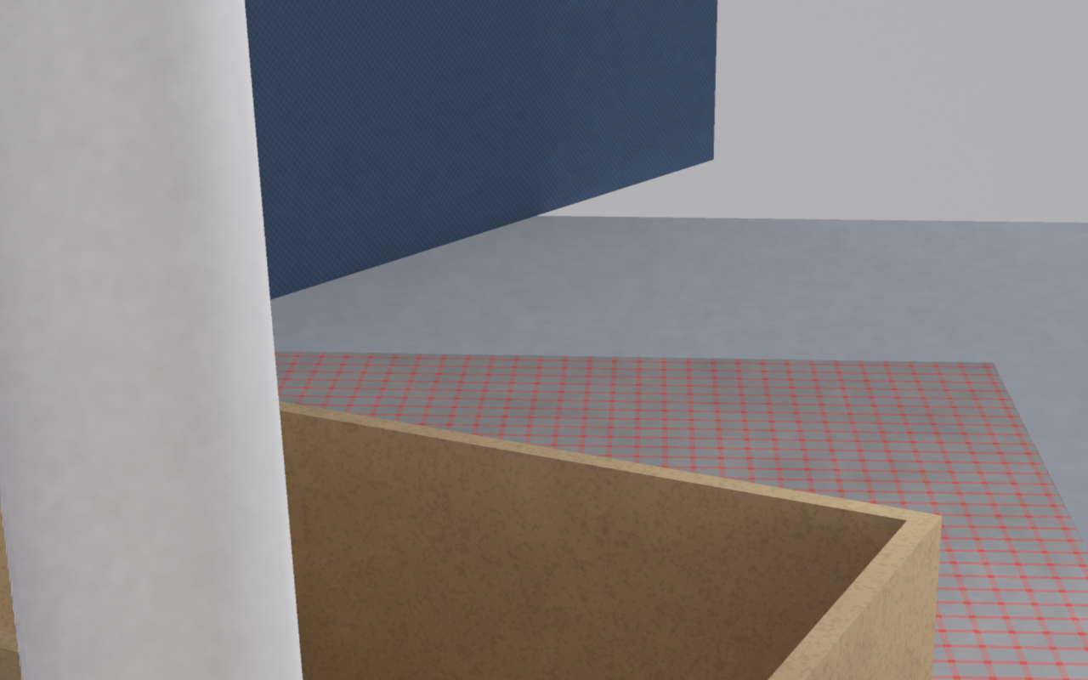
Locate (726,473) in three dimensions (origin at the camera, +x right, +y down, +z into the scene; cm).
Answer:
(12.9, 9.5, 147.8)

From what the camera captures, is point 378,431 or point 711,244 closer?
point 378,431

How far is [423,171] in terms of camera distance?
501.0 centimetres

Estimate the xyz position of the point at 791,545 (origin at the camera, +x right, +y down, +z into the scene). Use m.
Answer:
(0.116, 0.096, 0.978)

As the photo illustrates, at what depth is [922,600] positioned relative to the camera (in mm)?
942

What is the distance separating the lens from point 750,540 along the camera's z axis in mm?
987

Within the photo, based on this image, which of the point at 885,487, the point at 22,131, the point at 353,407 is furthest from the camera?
the point at 353,407

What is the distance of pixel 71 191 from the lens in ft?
1.735

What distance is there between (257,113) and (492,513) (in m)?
3.571

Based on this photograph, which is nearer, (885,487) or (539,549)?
(539,549)

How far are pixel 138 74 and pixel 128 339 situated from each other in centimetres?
6.9

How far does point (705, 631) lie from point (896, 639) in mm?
128

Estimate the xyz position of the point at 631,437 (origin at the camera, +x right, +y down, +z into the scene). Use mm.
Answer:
(65, 72, 1550)

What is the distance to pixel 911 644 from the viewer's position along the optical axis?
0.935 meters

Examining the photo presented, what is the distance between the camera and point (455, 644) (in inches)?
42.59

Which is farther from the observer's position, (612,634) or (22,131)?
(612,634)

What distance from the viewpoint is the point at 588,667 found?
1048 mm

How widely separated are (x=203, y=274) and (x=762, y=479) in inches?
37.75

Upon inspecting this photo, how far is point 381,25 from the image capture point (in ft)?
15.726

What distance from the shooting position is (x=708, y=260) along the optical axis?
498.5 centimetres

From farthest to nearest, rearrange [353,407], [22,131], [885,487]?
[353,407], [885,487], [22,131]

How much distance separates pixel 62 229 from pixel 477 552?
1.811 ft

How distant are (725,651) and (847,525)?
9.6 centimetres
